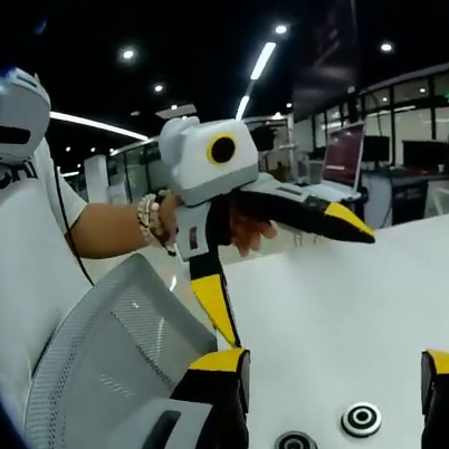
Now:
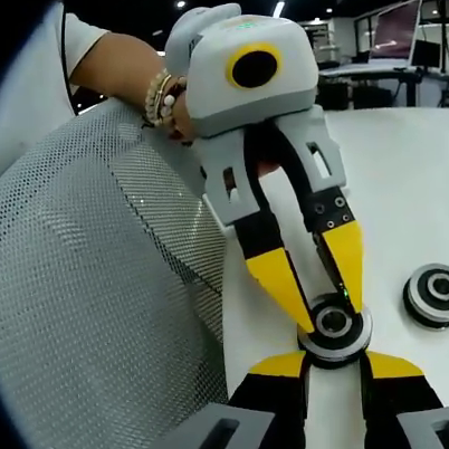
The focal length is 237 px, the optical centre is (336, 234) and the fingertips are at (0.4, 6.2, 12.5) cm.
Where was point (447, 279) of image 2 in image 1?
[365, 412]
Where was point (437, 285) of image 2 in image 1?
[359, 415]
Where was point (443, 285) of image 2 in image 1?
[363, 415]
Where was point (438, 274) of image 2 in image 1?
[360, 409]
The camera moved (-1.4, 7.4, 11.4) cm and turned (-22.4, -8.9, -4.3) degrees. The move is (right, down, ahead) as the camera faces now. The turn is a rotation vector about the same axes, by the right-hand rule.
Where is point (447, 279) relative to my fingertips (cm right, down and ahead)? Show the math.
In image 1: (365, 412)
Lens distortion: too large to triangulate
Depth by eye: about 13.7 cm
Right of the camera: about 7.1 cm
Down from the camera: about 2.9 cm
Offset = (right, down, depth) - fingertips = (7.1, 2.9, 13.7) - (0.4, 6.2, 12.5) = (6.7, -3.3, 1.2) cm
Between the fingers? no
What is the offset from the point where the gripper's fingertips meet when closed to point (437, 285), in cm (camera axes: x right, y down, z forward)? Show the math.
In image 1: (359, 415)
Lens distortion: too large to triangulate
Depth by eye: about 13.7 cm
Right of the camera: about 6.4 cm
Down from the camera: about 3.2 cm
Offset = (right, down, depth) - fingertips = (6.4, 3.2, 13.7) - (0.4, 6.2, 12.5) = (6.0, -3.0, 1.2) cm
Between the fingers? no
